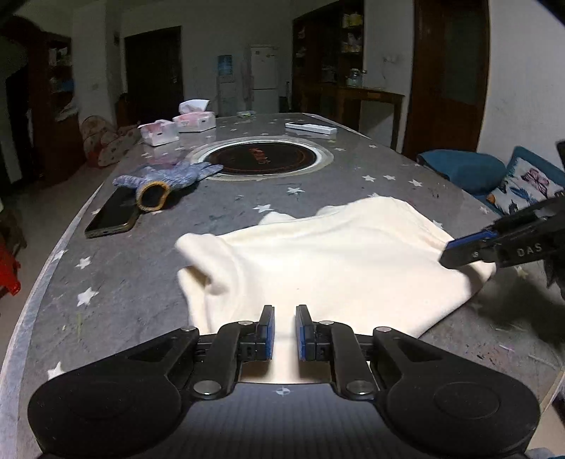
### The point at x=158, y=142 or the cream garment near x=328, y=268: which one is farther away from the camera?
point at x=158, y=142

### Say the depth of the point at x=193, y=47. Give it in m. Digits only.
3.433

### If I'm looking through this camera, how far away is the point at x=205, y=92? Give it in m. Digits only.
4.008

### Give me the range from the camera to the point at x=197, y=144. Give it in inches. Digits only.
24.7

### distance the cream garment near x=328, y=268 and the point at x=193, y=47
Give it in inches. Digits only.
200.7

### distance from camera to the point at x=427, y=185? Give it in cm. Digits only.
42.3

